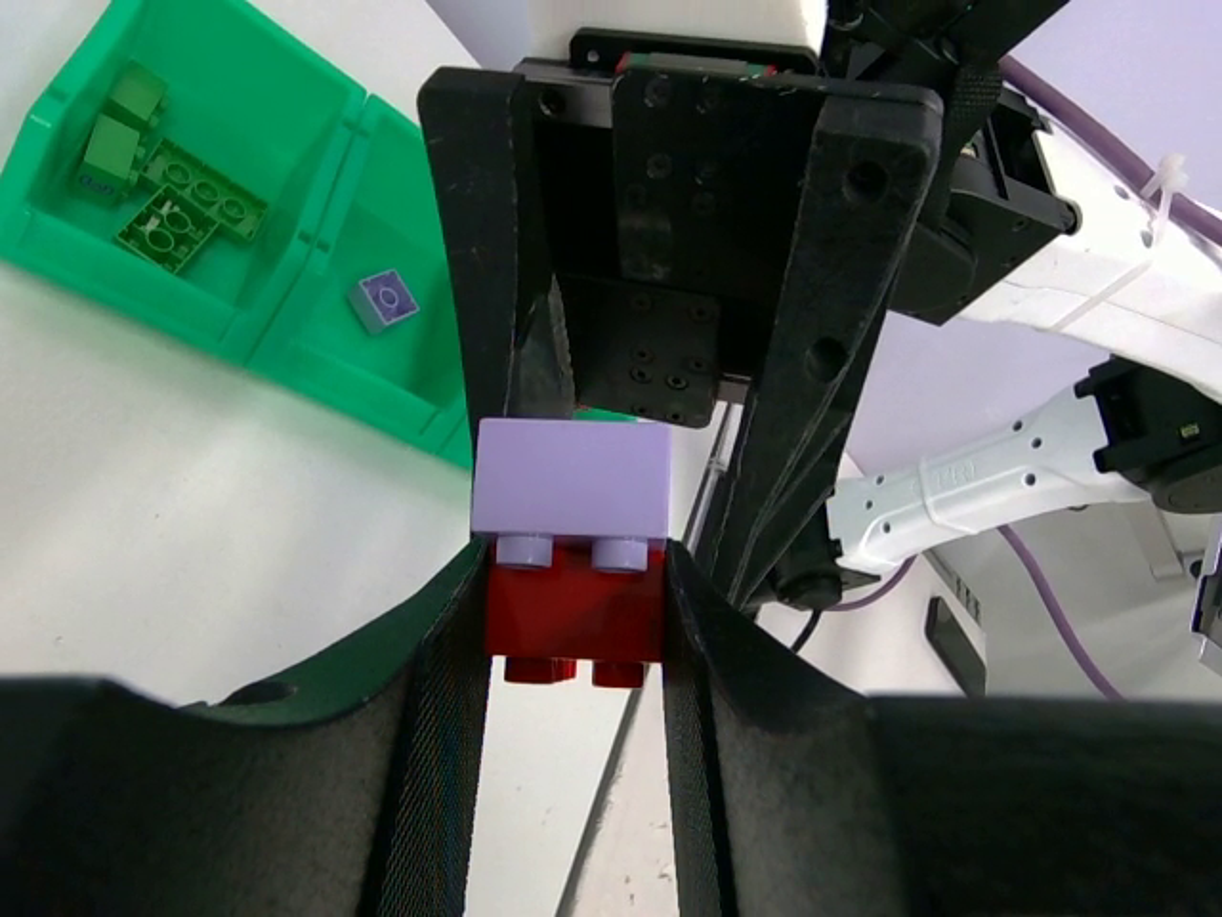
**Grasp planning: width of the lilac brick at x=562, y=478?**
~0.019m

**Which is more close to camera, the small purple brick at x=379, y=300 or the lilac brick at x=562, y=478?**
The lilac brick

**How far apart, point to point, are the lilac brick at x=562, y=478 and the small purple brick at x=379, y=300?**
~0.390m

